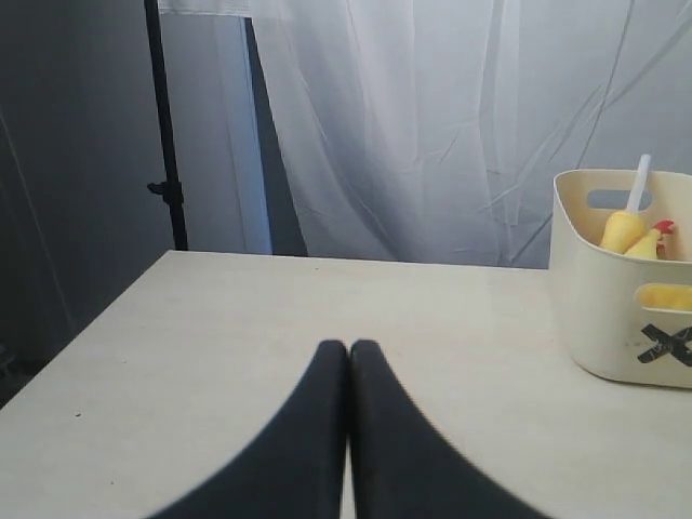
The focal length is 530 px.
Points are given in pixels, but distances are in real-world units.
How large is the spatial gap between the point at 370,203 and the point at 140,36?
478mm

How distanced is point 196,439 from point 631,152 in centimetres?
70.2

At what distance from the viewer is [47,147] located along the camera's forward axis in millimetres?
1047

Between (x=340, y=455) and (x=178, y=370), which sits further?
(x=178, y=370)

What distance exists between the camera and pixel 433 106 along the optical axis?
2.723 ft

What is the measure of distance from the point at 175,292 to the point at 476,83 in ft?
1.723

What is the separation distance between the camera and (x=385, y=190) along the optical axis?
94.6 cm

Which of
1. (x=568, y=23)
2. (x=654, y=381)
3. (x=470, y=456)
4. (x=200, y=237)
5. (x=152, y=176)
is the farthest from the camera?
(x=200, y=237)

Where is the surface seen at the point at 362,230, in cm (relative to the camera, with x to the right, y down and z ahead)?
(3.5, -0.9, 105.8)

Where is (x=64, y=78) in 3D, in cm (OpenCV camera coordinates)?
(-50.4, -28.1, 96.5)

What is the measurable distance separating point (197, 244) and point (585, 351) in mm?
828

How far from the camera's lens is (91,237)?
1113 mm

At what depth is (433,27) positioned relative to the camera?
0.776 meters

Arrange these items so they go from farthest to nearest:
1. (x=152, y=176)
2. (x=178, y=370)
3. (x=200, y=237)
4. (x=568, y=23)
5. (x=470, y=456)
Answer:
(x=200, y=237) → (x=152, y=176) → (x=568, y=23) → (x=178, y=370) → (x=470, y=456)

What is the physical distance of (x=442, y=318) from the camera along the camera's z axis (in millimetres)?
645

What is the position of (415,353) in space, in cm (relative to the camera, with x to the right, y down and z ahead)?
(7.8, 13.0, 58.7)

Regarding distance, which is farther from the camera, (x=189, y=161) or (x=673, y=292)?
(x=189, y=161)

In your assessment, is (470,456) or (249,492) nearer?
(249,492)

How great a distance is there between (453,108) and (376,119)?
129 mm

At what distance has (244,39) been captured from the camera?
3.102ft

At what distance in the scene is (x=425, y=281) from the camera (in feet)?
2.379

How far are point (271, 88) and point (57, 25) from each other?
0.373 metres

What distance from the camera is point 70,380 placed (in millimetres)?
569
